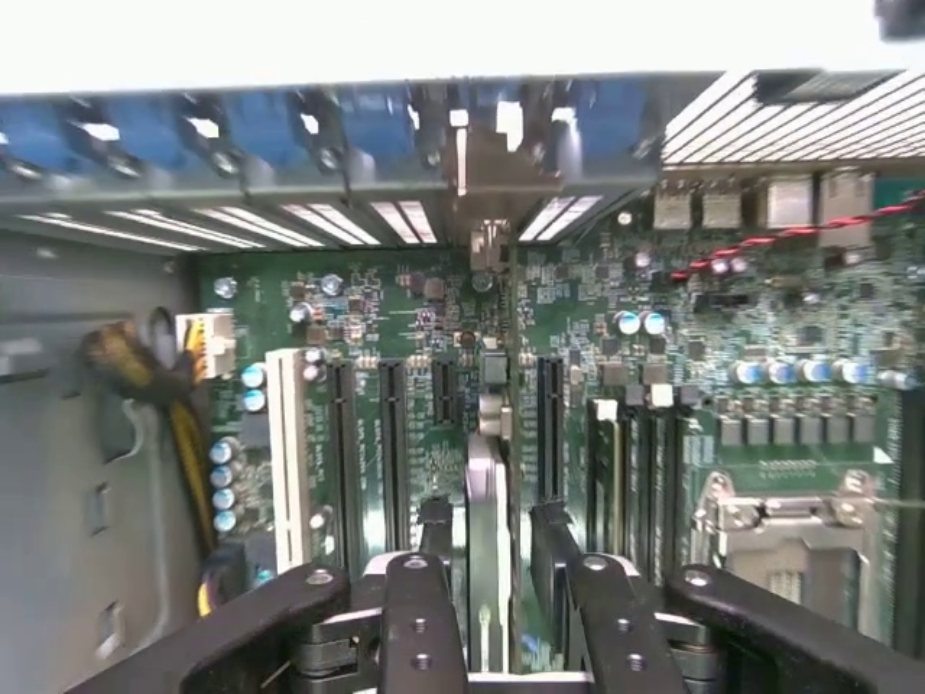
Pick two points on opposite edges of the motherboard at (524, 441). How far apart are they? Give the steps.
Physical size ≈ 27.0 cm
Endpoints: (213, 462), (899, 416)
Size in the image = √((899 − 213)² + (462 − 416)²) = 688 px
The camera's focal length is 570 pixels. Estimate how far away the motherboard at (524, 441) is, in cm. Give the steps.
Depth = focal length × physical size ÷ size in the image = 570 × 27.0 ÷ 688 = 22.4 cm
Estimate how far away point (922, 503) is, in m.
0.224
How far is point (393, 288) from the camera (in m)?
0.220
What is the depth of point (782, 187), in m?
0.189
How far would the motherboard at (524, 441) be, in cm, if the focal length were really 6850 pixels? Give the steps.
Depth = focal length × physical size ÷ size in the image = 6850 × 27.0 ÷ 688 = 268.8 cm
